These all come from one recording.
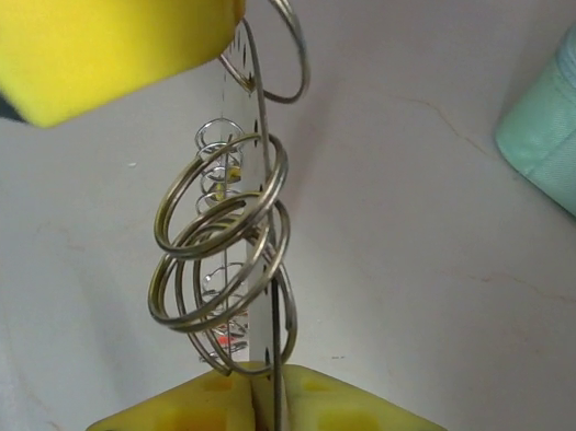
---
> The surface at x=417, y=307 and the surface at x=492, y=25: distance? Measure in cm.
30.8
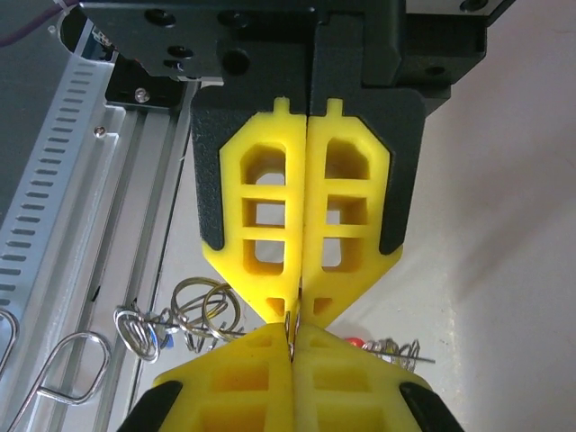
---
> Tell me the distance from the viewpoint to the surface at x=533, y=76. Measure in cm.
38.7
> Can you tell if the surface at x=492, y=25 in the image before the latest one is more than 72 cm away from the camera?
no
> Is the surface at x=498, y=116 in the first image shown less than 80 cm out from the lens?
yes
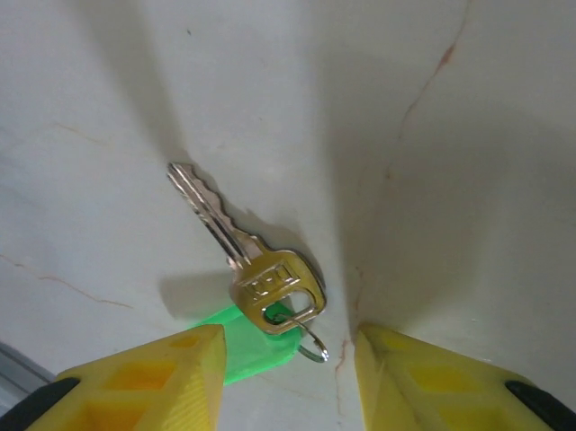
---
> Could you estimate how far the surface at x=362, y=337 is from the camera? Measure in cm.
8.6
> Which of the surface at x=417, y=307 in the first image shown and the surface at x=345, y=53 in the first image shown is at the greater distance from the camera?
surface at x=345, y=53 in the first image shown
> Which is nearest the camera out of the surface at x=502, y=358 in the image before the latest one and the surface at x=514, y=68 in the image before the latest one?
surface at x=502, y=358 in the image before the latest one
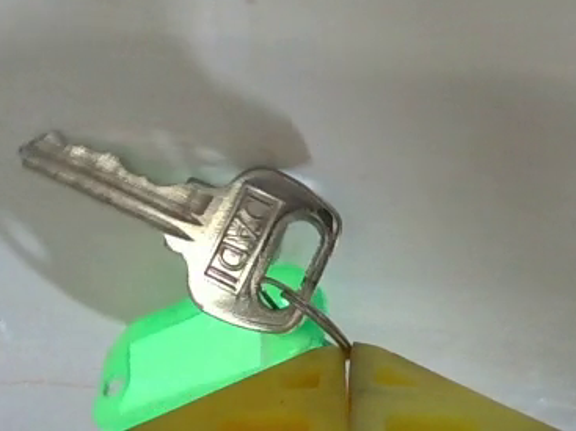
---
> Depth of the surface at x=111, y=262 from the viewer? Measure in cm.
11.5
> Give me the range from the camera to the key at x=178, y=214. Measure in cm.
10.2
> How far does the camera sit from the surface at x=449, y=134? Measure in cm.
9.4
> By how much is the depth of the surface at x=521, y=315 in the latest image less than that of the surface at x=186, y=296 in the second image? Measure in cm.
16.5
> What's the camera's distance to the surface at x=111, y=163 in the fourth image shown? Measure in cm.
10.4
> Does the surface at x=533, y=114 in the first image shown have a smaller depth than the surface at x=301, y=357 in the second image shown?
no
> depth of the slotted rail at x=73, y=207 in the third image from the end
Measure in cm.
29.1
